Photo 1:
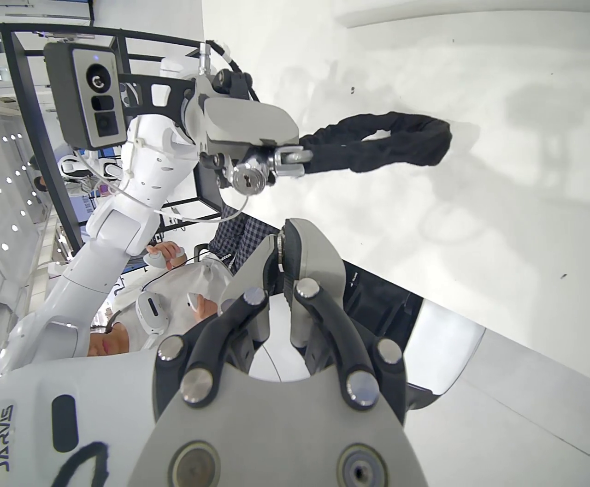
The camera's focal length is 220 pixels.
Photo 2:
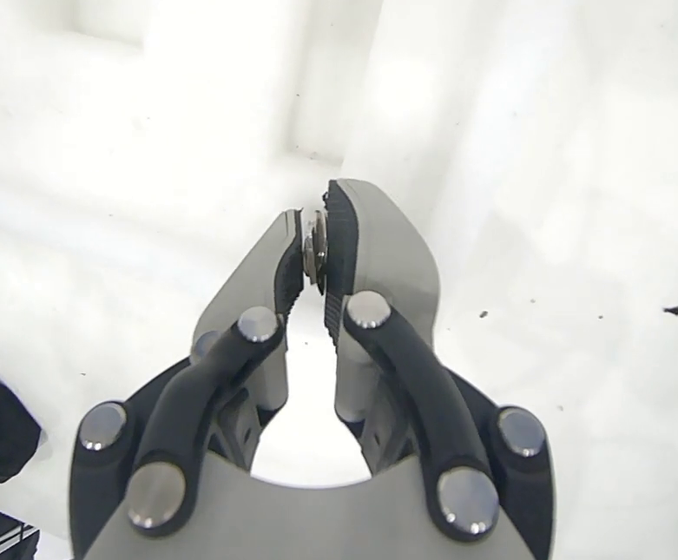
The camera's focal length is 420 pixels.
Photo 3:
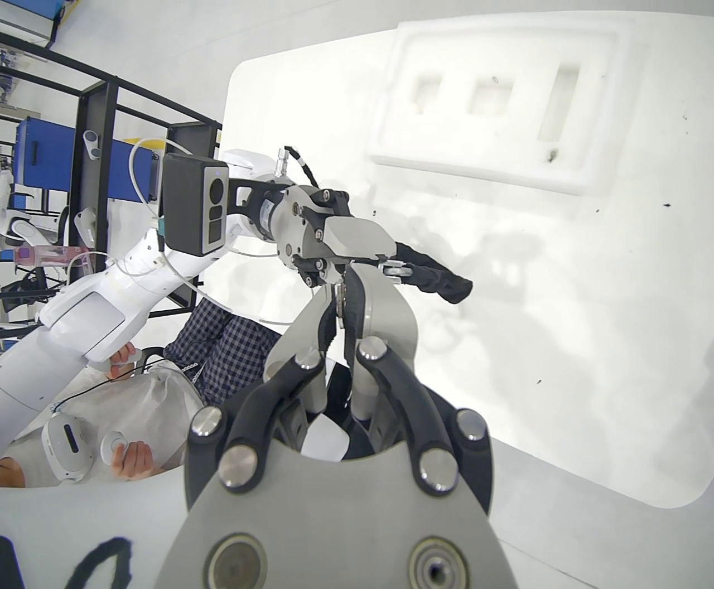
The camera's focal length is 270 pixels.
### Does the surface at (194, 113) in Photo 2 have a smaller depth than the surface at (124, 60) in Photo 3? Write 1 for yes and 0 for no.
1

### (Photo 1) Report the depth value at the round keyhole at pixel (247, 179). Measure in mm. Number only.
132

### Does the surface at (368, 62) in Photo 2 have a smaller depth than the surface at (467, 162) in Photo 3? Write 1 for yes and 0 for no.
1

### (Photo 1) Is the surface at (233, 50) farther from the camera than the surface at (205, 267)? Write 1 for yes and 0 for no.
0

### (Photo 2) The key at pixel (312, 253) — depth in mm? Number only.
120

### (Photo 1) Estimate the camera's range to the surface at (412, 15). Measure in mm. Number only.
234

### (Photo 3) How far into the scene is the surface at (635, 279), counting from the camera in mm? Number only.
297

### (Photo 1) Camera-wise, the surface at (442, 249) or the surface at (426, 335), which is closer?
surface at (442, 249)

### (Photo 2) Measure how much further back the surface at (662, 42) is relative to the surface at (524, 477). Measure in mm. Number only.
49

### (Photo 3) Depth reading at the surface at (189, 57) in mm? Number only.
1699

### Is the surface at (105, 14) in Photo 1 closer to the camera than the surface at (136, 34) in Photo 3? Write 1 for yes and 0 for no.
0

